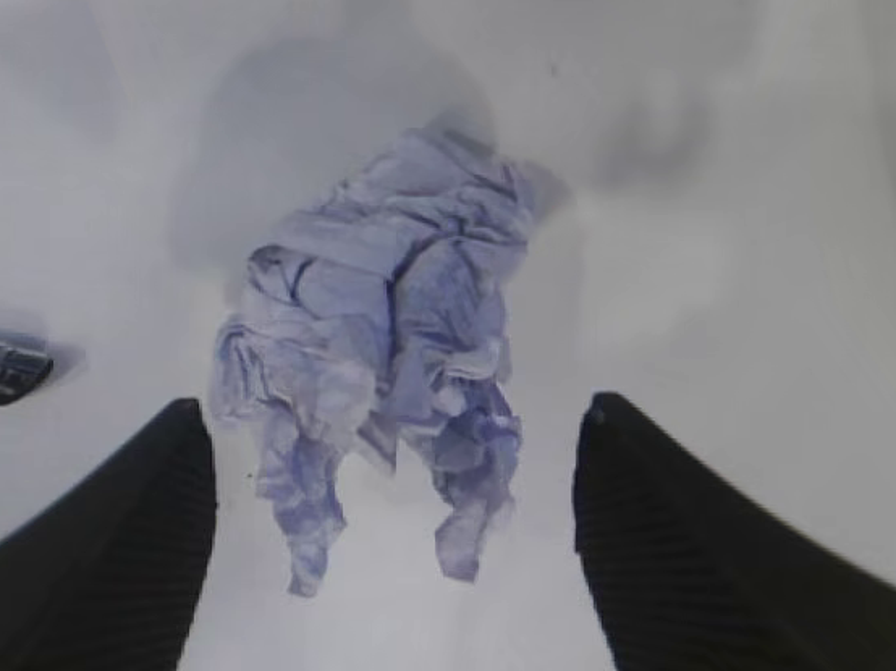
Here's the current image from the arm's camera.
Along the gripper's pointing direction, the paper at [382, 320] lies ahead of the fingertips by 1.6 cm.
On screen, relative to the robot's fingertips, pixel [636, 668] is lower.
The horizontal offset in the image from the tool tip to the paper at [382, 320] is 0.1 cm left.
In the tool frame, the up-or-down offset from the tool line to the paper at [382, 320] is 0.8 cm up.
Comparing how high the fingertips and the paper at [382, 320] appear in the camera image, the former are lower.
